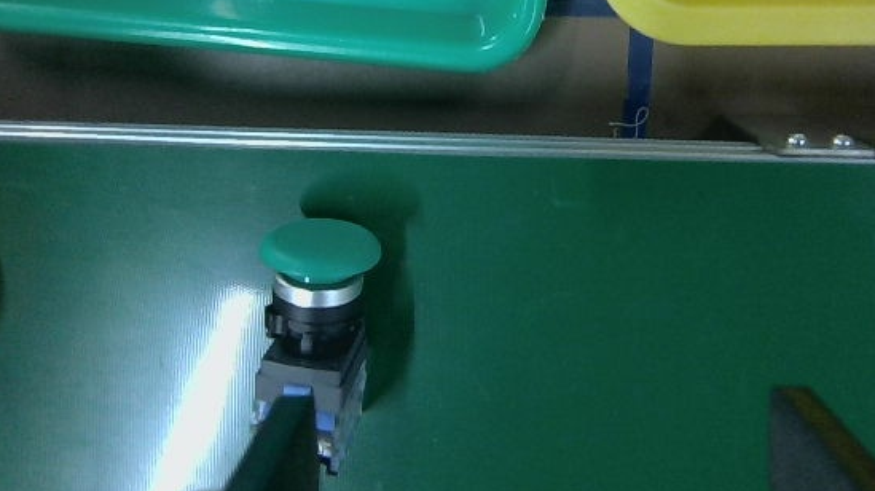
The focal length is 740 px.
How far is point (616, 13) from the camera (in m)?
0.300
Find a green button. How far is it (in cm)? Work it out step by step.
Position in the image: (317, 251)
Endpoints: (260, 251), (380, 251)
Size in pixels = 380 − 260 = 120 px
Real size ≈ 3.8 cm
Distance = focal length × real size / size in pixels = 740 × 3.8 / 120 = 23.4 cm
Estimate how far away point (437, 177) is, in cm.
24.9
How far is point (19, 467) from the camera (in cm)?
28.4
